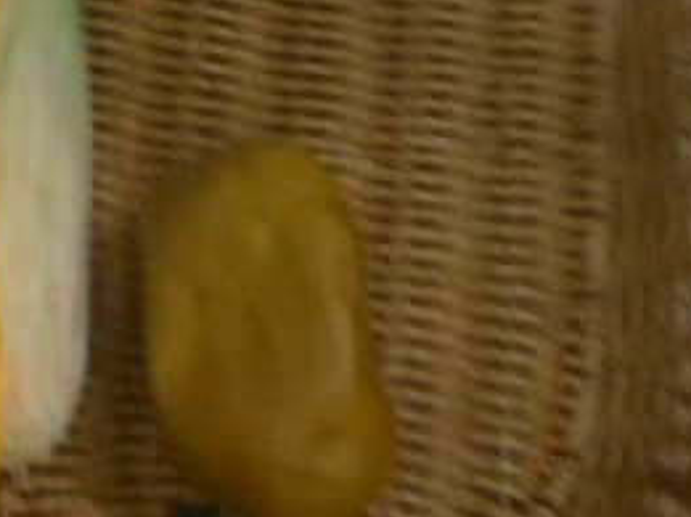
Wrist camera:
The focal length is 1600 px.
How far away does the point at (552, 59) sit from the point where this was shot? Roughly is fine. Approximately 43 cm
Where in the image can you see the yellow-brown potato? (266, 330)
